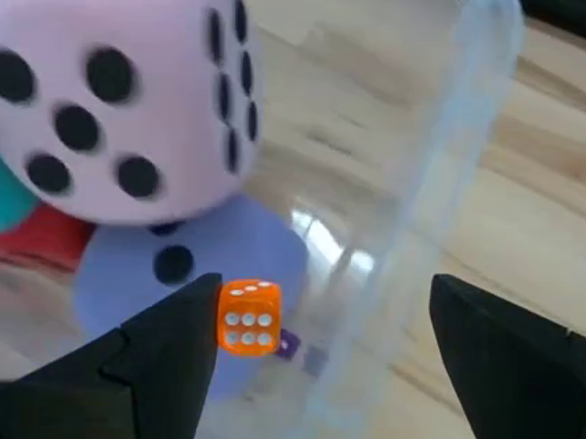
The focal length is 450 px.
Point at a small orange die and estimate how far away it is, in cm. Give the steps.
Location: (249, 308)
Endpoints: (249, 280), (249, 356)
Apparent span = 356 − 280 = 76 px
Actual span ≈ 1.7 cm
Distance = focal length × actual span / apparent span = 450 × 1.7 / 76 = 10.1 cm
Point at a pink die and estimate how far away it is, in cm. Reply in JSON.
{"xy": [111, 58], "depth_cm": 12.5}
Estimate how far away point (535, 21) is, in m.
0.298
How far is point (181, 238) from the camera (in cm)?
18.3
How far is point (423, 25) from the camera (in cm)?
30.3
